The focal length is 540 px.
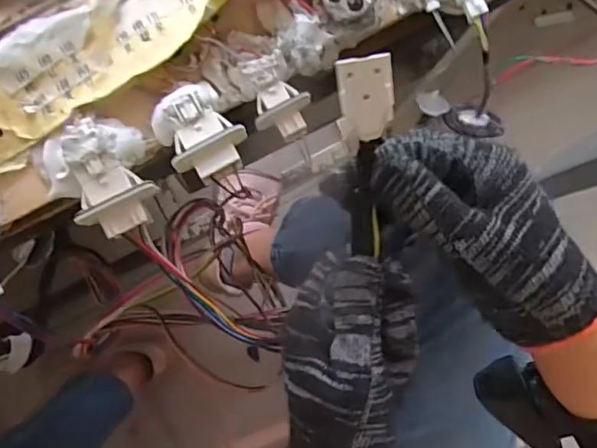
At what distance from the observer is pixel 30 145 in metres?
0.283

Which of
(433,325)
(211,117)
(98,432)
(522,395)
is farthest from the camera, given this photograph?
(98,432)

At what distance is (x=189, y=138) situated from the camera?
279 mm

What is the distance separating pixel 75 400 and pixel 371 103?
72.3 centimetres

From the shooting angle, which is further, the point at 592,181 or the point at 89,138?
the point at 592,181

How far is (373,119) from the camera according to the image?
23.6 cm

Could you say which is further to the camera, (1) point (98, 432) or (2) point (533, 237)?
(1) point (98, 432)

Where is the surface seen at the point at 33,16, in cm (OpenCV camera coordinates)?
(-14.2, -11.0, 28.6)

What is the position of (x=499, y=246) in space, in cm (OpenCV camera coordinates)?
(9.0, 1.1, 24.5)

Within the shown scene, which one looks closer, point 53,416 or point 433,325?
point 433,325

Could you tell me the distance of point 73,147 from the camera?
0.267m

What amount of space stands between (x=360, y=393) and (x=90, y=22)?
23.4cm

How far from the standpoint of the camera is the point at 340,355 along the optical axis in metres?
0.260

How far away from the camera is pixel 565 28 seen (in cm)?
116.8

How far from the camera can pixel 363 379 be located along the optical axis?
0.829 ft

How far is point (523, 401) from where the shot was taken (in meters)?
0.311

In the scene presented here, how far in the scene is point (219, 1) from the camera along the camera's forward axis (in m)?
0.279

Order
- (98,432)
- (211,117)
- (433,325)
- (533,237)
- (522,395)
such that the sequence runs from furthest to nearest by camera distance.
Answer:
(98,432), (433,325), (522,395), (211,117), (533,237)

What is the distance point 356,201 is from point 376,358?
76mm

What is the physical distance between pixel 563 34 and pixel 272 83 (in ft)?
3.606

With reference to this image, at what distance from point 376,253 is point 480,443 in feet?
0.947

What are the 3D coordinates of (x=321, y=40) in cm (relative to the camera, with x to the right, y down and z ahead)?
(1.2, -9.7, 29.1)

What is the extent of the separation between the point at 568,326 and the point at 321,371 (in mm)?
116
